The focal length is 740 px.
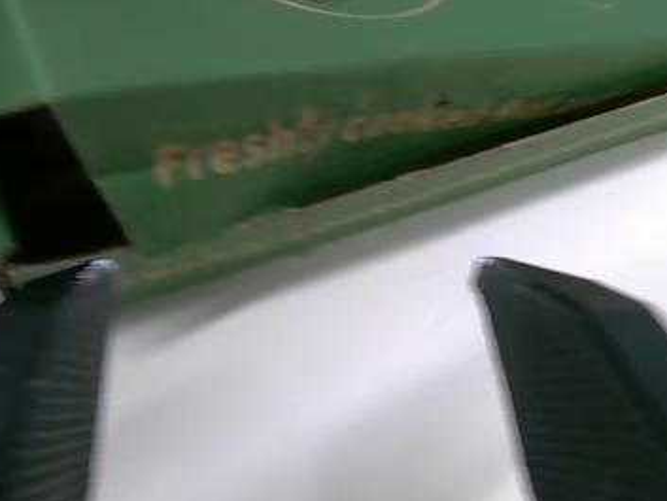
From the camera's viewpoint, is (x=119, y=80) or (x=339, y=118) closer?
(x=119, y=80)

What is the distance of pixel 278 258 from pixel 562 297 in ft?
0.38

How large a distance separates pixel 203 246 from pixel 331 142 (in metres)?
0.04

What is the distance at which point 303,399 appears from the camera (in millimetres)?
185

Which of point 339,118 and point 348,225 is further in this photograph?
point 348,225

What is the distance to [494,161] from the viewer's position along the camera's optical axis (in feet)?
0.65

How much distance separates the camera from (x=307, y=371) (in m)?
0.19

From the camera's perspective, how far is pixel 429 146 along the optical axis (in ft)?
0.58

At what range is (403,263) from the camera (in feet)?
0.69

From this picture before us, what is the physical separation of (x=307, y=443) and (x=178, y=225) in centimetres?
6.5

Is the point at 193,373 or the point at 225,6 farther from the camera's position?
the point at 193,373

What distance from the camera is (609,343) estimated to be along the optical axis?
3.08 inches

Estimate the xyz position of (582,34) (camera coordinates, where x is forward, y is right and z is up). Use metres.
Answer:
(0.180, 0.058, 0.051)

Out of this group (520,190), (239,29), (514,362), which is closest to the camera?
(514,362)

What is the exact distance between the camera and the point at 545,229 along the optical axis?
22.7 centimetres

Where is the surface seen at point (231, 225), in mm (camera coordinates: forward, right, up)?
(159, -22, 5)

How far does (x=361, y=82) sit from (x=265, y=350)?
7.6 cm

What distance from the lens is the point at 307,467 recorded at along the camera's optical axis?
0.18m

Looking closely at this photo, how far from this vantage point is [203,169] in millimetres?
137

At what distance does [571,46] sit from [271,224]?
3.18 inches

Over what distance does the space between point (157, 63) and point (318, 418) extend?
10.0 centimetres

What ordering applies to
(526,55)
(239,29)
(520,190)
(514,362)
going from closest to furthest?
1. (514,362)
2. (239,29)
3. (526,55)
4. (520,190)

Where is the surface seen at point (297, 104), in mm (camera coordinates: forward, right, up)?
(138, -7, 27)
